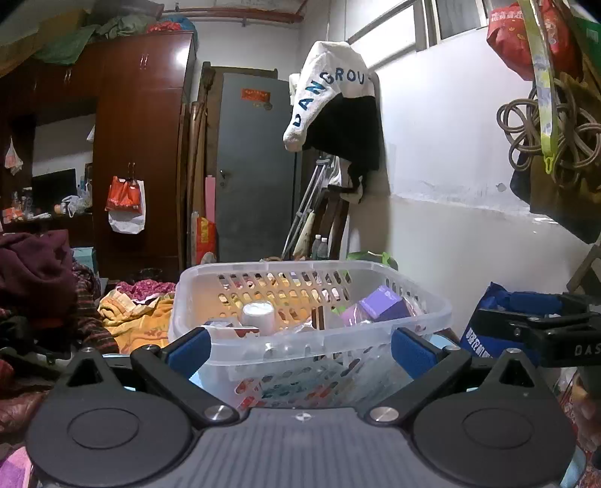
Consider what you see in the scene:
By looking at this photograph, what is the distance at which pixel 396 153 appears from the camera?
114.3cm

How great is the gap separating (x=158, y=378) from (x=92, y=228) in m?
2.550

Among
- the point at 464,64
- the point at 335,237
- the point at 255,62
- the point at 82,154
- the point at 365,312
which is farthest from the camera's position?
the point at 255,62

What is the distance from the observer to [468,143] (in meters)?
0.745

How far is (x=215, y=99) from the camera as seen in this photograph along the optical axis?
2248mm

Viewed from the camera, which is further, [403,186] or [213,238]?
[213,238]

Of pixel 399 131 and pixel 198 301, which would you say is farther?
pixel 399 131

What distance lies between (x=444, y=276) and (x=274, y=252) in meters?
2.003

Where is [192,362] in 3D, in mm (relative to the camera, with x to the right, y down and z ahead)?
(-48, 42, 112)

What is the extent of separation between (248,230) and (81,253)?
1.576 metres

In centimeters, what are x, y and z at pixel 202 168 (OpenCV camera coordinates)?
(-91.0, -91.9, 237.2)

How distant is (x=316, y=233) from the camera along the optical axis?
1.829 metres

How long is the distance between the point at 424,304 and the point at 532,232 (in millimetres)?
555

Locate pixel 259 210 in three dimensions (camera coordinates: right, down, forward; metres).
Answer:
(-0.388, -0.541, 2.625)

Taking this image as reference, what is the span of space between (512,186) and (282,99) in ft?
8.088

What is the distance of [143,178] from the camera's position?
1923mm

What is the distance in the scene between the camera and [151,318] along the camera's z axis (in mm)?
913

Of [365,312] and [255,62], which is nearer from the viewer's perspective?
[365,312]

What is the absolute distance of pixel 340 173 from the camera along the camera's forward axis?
134.1 centimetres

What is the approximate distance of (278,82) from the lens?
2280 millimetres

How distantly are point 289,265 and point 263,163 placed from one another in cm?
236.3

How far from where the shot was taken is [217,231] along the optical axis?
8.326ft

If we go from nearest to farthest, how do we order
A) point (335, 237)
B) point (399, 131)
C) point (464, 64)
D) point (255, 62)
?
point (464, 64)
point (399, 131)
point (335, 237)
point (255, 62)
